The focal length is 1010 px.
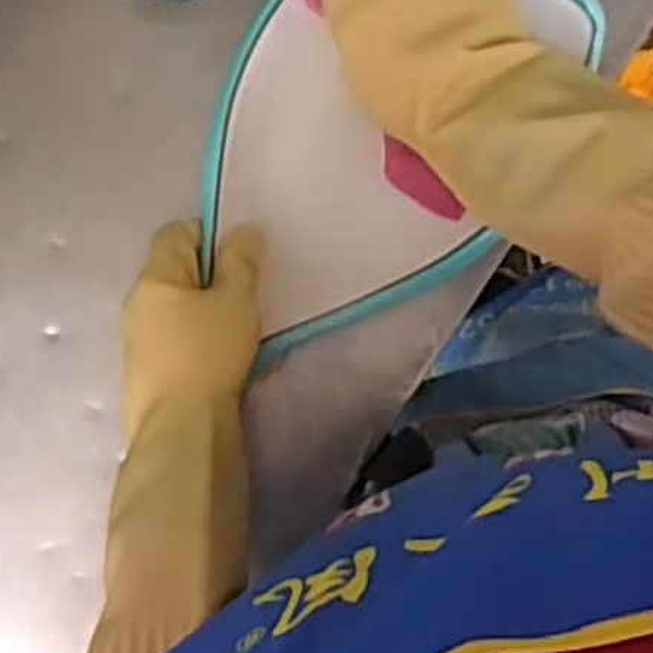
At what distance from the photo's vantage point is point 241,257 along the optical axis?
0.539m

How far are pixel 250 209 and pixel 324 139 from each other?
0.056 meters

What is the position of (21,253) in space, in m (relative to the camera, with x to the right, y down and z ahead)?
(-0.176, -0.043, 0.566)

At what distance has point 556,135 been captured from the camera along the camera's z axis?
44.1 centimetres

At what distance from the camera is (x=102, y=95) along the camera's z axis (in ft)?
1.892

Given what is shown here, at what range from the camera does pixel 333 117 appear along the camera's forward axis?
564 millimetres

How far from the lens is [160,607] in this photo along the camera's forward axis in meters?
0.429

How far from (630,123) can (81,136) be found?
0.299 metres

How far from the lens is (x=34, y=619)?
565 mm

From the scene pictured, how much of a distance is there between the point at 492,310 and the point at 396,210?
298 millimetres

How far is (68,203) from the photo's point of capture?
1.879 ft

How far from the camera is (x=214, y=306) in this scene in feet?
1.646

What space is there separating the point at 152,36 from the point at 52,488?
10.49 inches

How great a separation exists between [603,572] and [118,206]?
0.373 metres

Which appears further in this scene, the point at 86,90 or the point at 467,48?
the point at 86,90

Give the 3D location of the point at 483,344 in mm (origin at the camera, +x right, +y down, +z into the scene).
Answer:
(114, 15, 789)

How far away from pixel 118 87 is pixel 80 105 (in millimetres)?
24

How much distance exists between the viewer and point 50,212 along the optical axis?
570 millimetres

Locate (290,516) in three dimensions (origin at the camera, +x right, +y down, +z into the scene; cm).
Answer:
(-2.1, 10.7, 56.7)
